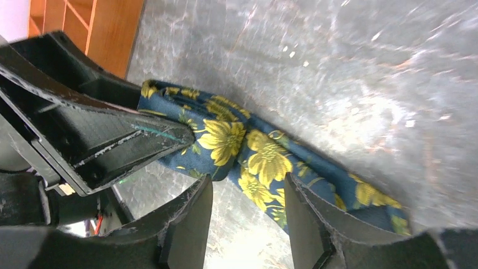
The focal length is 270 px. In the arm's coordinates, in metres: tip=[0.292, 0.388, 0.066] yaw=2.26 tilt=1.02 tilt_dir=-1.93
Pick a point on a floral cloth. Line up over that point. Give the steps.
Floral cloth: pixel (241, 149)
Where the gripper would land: (289, 172)
Offset right in the image ~ -0.042 m
Offset up in the image ~ 0.014 m
Image right, in the arm's axes = (cos(yaw), sin(yaw)) = (cos(2.26), sin(2.26)) = (-0.636, 0.772)
Image up, in the arm's axes = (-sin(yaw), cos(yaw)) = (-0.772, -0.636)
Move = offset right * image right + offset up * image up = -0.042 * (-0.636, 0.772) + 0.014 * (-0.772, -0.636) = (0.016, -0.041) m
New position = tip + move = (0.292, 0.388) + (0.016, -0.041) = (0.308, 0.347) m
Distance to move = sqrt(0.016**2 + (-0.041)**2) = 0.044 m
Lined up before moving (within 0.02 m)? 0.044 >= 0.02, so no
